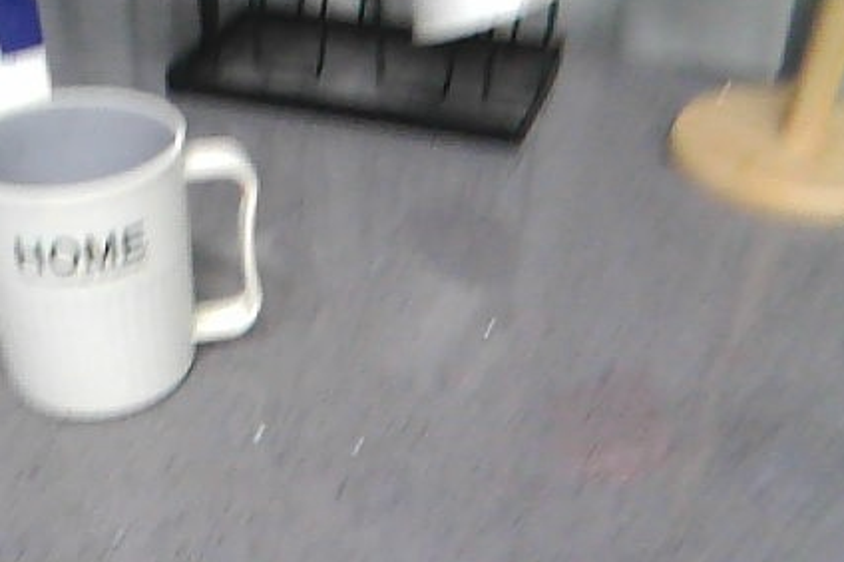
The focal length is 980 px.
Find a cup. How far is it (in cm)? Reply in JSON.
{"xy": [114, 232], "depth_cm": 34.7}
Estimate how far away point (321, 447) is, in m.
0.38
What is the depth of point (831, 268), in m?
0.48
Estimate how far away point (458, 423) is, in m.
0.39
